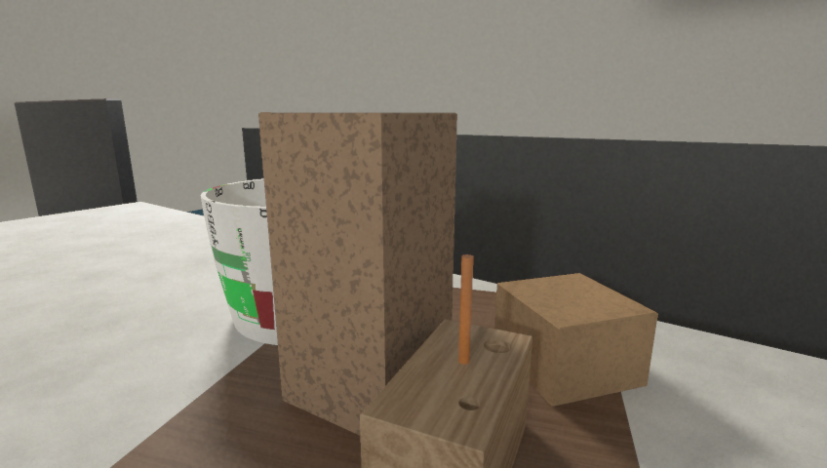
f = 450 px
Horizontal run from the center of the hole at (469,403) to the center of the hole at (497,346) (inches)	2
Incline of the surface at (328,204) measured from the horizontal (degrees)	90
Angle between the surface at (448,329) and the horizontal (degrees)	0
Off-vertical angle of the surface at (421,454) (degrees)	0
